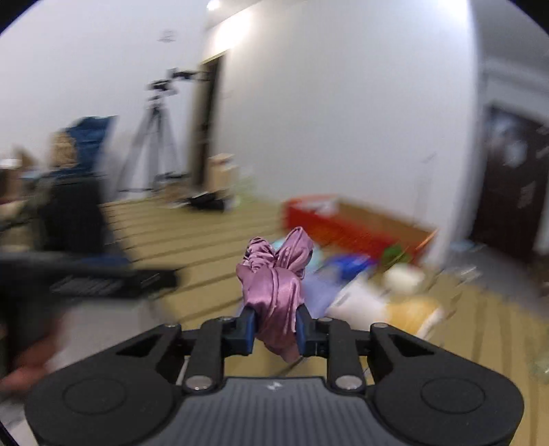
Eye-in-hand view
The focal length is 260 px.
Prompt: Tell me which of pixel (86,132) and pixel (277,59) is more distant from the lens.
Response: Pixel (277,59).

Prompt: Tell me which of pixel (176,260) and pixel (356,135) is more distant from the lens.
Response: Pixel (356,135).

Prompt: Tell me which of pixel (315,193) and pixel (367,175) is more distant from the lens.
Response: Pixel (315,193).

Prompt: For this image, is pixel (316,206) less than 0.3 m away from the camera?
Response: no

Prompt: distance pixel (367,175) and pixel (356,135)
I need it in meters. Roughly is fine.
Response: That's roughly 0.3 m.

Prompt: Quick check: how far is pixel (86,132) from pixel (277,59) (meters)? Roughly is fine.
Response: Best guess: 2.1 m.

